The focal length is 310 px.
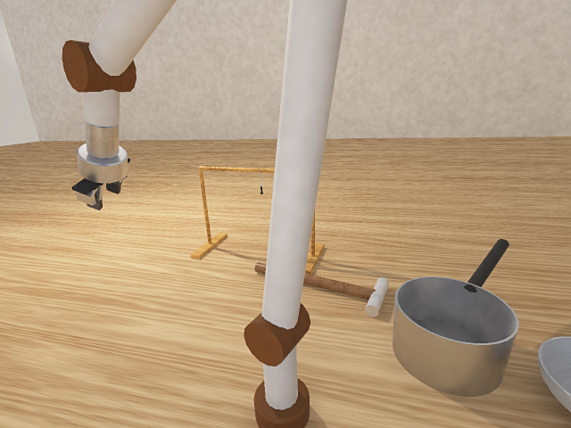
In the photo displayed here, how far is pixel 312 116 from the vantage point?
254mm

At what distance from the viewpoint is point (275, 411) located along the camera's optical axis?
39.5 cm

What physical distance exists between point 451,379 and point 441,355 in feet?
0.13

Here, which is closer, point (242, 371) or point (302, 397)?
point (302, 397)

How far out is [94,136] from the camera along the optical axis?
43.4 cm

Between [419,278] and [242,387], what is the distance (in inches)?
13.92

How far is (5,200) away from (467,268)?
6.474 feet

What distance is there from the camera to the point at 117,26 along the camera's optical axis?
330mm

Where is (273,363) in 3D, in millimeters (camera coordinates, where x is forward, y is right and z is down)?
(356, -14, 171)

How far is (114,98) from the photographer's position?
1.356ft

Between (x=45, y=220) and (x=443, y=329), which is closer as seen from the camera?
(x=443, y=329)

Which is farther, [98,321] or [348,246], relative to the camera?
[348,246]

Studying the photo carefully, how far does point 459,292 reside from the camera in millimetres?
556

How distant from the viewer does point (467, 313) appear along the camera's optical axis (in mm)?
556

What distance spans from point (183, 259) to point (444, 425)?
2.265ft

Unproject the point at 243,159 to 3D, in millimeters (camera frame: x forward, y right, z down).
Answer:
(2383, -325, -420)

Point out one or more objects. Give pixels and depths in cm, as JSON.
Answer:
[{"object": "hammer", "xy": [346, 289], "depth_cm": 67.2}, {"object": "pot", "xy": [458, 322], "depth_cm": 57.2}]

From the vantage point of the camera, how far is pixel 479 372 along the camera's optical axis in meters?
0.43
